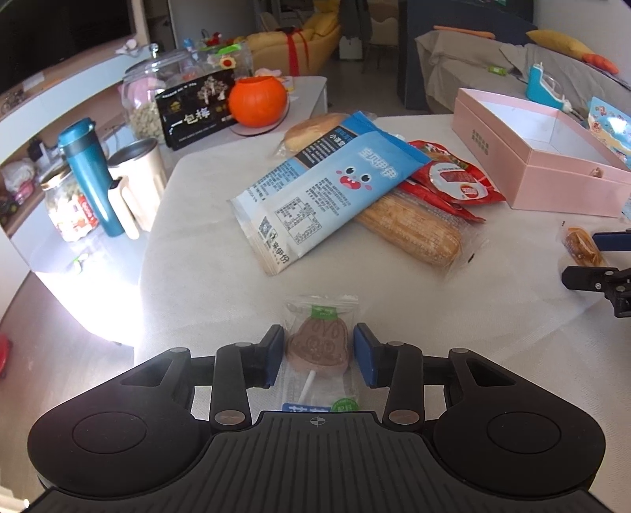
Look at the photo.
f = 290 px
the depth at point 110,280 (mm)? 371 millimetres
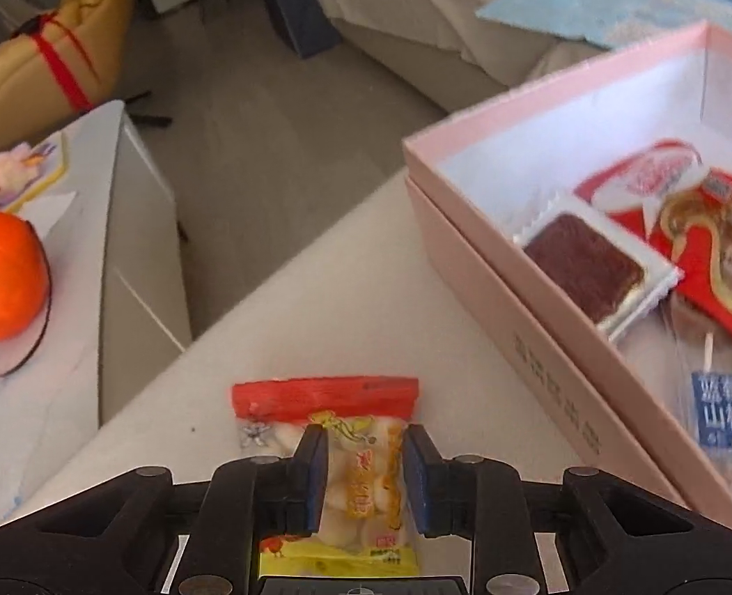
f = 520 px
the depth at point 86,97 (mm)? 1455 millimetres
